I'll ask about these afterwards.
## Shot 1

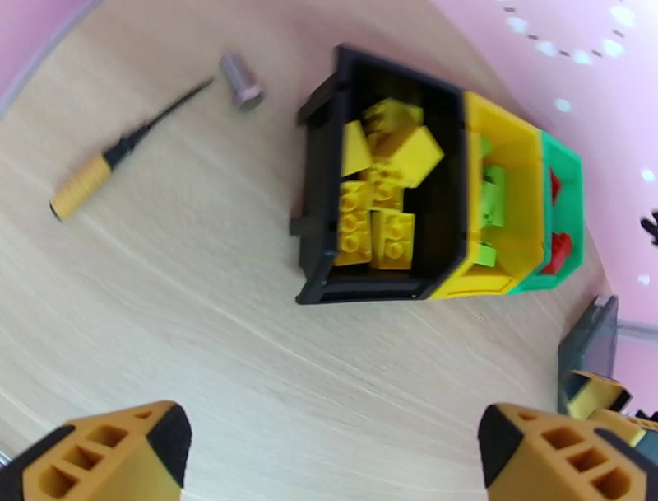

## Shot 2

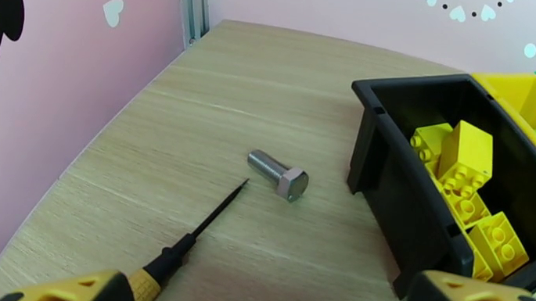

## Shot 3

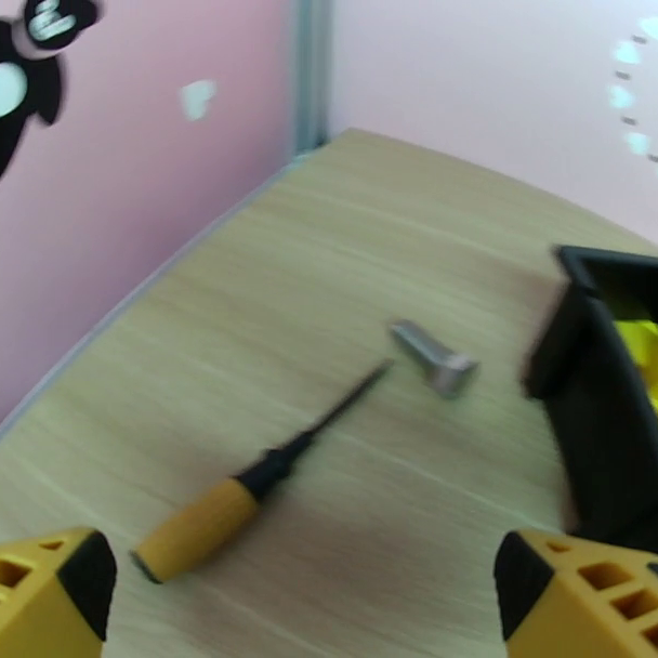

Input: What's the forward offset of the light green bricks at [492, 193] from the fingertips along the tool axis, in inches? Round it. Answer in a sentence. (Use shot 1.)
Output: Ignoring sideways offset, the light green bricks at [492, 193] are ahead of the fingertips along the gripper's pointing direction by 10in.
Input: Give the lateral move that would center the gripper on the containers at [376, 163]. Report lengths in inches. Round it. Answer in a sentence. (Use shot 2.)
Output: Lining my fingers up with the containers at [376, 163] takes a sideways move of 3in right.
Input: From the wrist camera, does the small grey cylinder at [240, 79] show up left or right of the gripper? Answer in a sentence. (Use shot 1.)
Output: For alignment with the small grey cylinder at [240, 79], the direction of travel is left.
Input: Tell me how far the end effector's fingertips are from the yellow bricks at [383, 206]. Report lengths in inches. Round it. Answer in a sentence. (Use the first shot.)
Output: The yellow bricks at [383, 206] lie roughly 9in from the fingertips.
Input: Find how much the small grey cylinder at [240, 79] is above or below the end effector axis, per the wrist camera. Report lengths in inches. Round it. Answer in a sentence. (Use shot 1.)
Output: In the wrist view, the vertical jog that puts the tool tip in line with the small grey cylinder at [240, 79] is 4in up.
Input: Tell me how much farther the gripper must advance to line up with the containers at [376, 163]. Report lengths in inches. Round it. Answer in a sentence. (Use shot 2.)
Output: In the gripper's forward direction, the gap from the tips to the containers at [376, 163] measures 5in.
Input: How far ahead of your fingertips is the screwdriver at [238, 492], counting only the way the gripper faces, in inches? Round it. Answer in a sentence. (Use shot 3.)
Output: Projected onto the approach axis, the distance from the fingertips to the screwdriver at [238, 492] comes to 3in.
